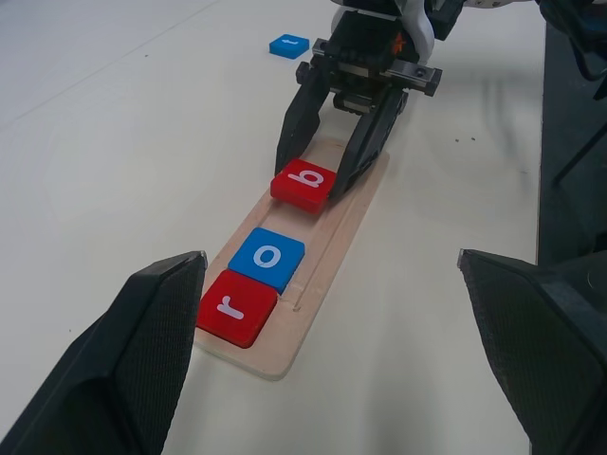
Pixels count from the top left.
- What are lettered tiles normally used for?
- Spelling out words
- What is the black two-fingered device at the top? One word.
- Gripper
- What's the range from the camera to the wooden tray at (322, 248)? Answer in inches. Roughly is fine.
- 8in.
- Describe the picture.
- A robot gripper holds a red lettered tile over a wooden tray that already has a blue tile and another red tile in it, on a pale table.
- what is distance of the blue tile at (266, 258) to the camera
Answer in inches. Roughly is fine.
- 7in.
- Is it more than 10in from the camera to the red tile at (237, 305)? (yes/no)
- No.
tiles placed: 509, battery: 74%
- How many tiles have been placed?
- 509 tiles
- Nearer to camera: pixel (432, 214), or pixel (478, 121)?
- Pixel (432, 214).
